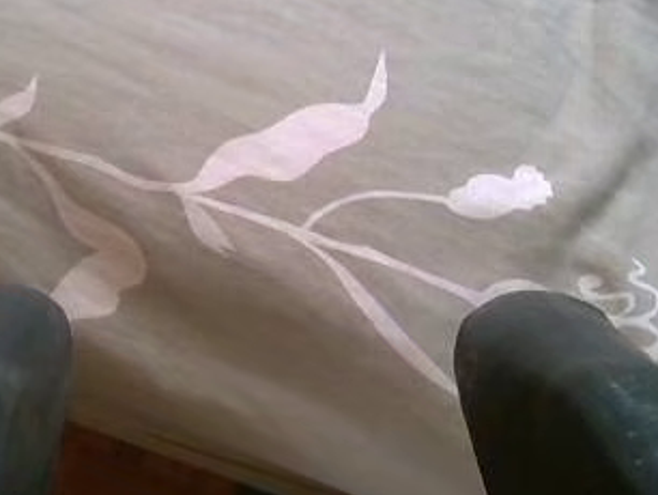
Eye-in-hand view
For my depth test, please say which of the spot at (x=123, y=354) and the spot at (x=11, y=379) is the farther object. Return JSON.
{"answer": "spot at (x=123, y=354)"}
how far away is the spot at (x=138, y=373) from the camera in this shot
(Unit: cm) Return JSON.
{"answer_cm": 27.3}
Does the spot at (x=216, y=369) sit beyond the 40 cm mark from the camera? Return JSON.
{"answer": false}
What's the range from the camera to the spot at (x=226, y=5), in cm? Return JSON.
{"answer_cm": 27.0}
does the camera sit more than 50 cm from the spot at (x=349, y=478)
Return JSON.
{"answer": false}
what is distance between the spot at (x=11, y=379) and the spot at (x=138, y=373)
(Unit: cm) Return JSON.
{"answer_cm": 20.7}
